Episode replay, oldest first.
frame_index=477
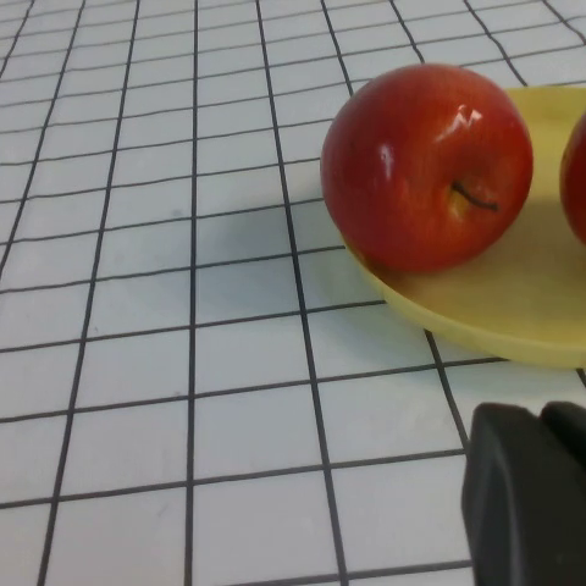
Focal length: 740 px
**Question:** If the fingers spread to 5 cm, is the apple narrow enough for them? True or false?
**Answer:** False

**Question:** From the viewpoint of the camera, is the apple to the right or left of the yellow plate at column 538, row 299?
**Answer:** Left

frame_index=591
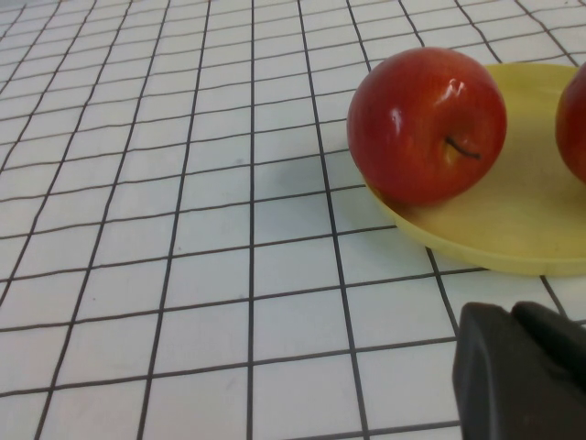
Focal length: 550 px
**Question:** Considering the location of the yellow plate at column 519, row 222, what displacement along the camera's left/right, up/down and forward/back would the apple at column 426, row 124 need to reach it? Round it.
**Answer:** 6 cm to the right, 5 cm down, 3 cm forward

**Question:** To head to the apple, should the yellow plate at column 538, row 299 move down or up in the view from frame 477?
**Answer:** Up

